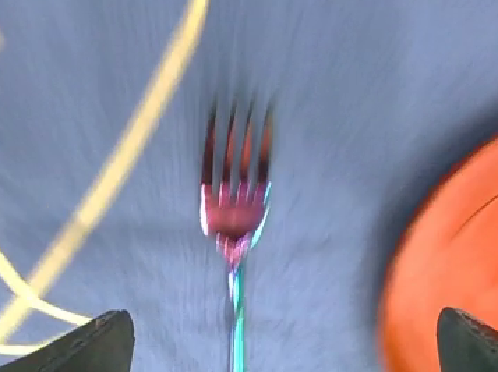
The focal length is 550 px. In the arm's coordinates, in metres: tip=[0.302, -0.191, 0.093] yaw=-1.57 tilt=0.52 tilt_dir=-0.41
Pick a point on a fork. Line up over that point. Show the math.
Fork: at (233, 206)
Where the gripper would land: (242, 227)
Gap right in the picture ~ -0.003 m
Gap up in the picture ~ 0.008 m
Picture right, in the arm's axes = (cos(yaw), sin(yaw)) = (cos(-1.57), sin(-1.57)) = (0.001, -1.000)
Picture up, in the arm's axes = (-sin(yaw), cos(yaw)) = (1.000, 0.001)
Move = gap right * picture right + gap up * picture up = -0.003 * (0.001, -1.000) + 0.008 * (1.000, 0.001) = (0.008, 0.003) m
Goal = tip + move = (0.302, -0.191) + (0.008, 0.003) = (0.310, -0.188) m
Distance to move = sqrt(0.008**2 + 0.003**2) = 0.009 m
Lined up before moving (within 0.02 m)? 0.009 < 0.02, so yes
